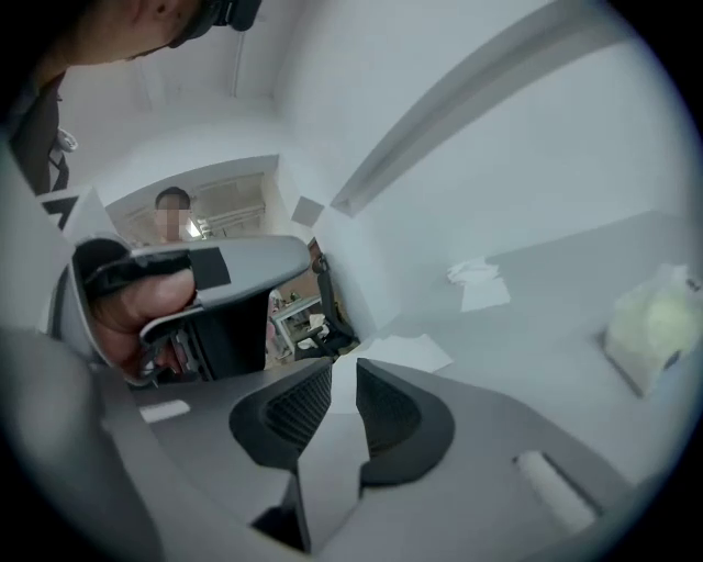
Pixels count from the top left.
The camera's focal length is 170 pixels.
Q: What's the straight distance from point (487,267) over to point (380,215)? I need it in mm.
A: 763 mm
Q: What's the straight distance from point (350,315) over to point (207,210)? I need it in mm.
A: 3308 mm
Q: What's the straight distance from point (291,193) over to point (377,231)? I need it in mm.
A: 787 mm
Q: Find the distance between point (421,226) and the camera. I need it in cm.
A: 89.6 cm
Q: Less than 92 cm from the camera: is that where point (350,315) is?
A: no
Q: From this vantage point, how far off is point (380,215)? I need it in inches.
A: 43.1 in
